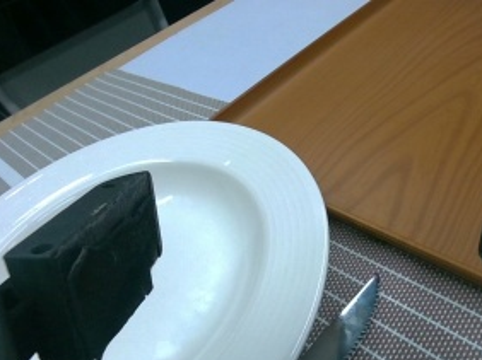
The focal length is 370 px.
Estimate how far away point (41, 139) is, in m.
0.342
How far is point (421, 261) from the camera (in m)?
0.173
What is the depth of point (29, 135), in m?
0.353
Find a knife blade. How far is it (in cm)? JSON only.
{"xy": [335, 340], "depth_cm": 15.5}
